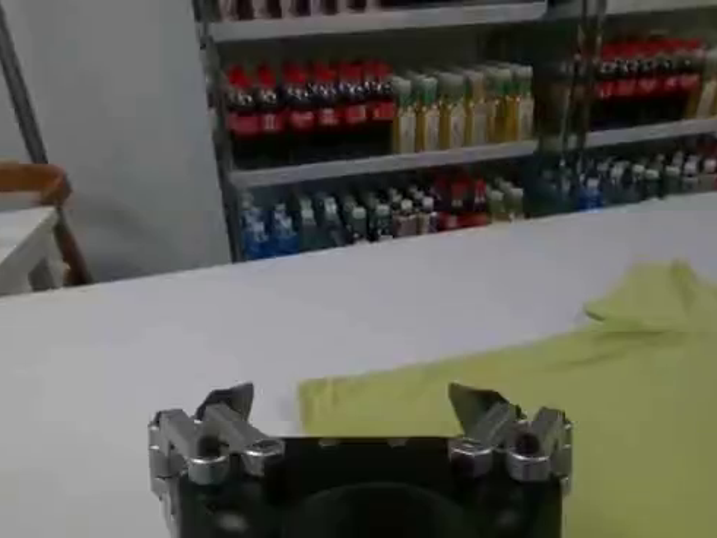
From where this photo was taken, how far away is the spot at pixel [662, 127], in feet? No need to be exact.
5 feet
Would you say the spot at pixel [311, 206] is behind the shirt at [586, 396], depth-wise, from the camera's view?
yes
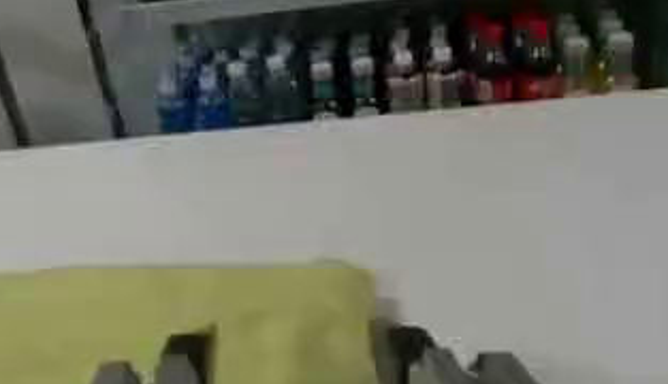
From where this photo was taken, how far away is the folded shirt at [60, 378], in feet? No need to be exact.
1 foot
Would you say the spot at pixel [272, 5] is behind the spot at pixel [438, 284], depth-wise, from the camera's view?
yes
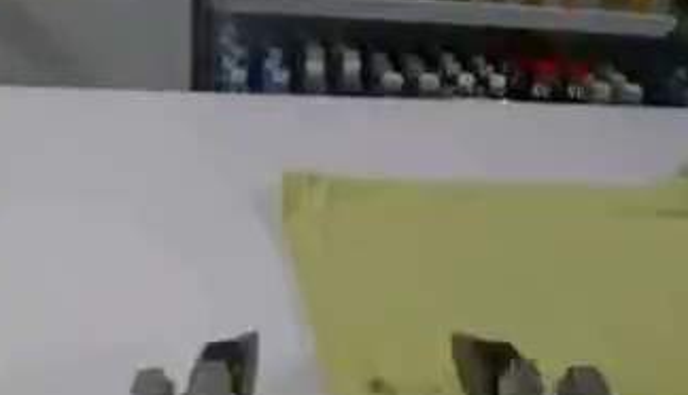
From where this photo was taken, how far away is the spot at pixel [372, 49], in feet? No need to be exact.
5 feet
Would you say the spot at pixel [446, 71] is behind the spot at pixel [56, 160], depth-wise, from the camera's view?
yes
